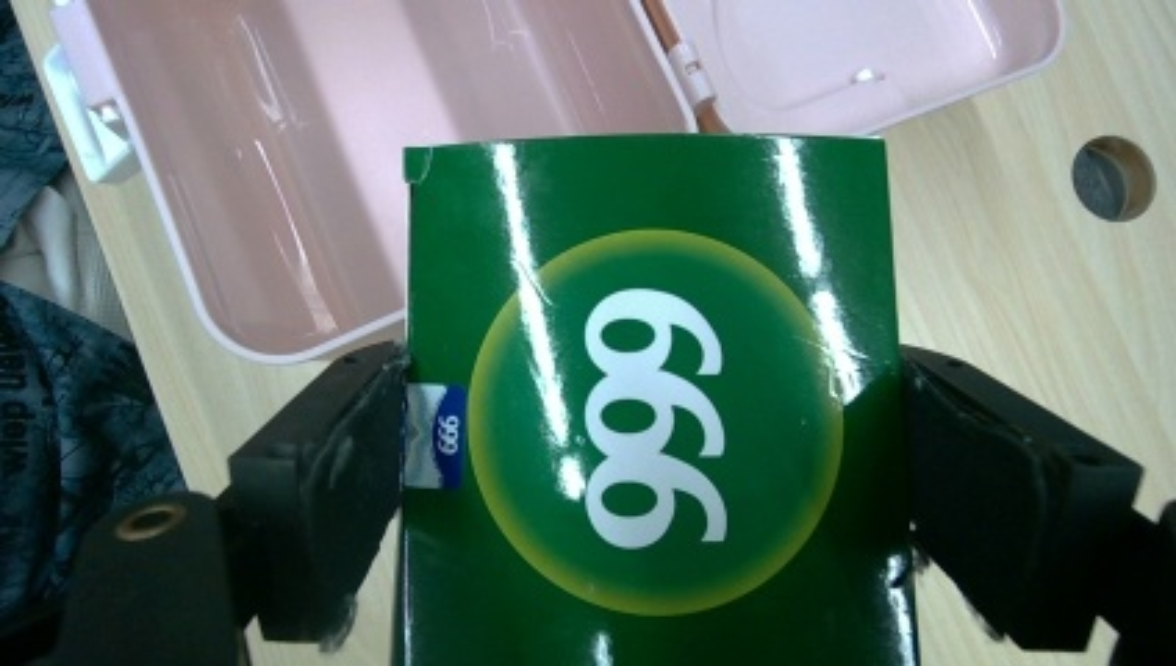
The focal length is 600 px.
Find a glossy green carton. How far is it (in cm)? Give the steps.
Position in the image: (655, 437)
Endpoints: (411, 400), (897, 400)
Size in the image = 897 − 411 = 486 px
True size ≈ 6.9 cm
Distance = focal length × true size ÷ size in the image = 600 × 6.9 ÷ 486 = 8.5 cm
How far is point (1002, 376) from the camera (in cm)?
32.2
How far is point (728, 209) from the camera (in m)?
0.086
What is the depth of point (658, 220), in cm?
8.6
